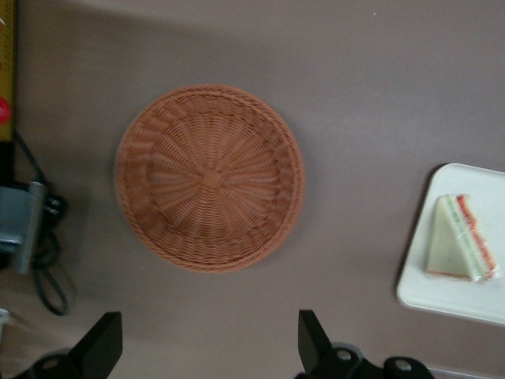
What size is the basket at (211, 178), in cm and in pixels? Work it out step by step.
True size ≈ 28.9 cm
Edges: (168, 93), (252, 263)
Size in pixels = √((252 - 168)² + (263 - 93)²) = 190 px
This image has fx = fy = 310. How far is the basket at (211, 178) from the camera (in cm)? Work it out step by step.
Depth = focal length · true size / size in pixels = 310 · 28.9 / 190 = 47.2 cm
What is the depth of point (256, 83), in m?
0.496
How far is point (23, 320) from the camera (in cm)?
57.1
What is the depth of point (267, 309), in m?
0.563
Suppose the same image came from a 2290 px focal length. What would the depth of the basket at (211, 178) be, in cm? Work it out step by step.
Depth = focal length · true size / size in pixels = 2290 · 28.9 / 190 = 348.3 cm
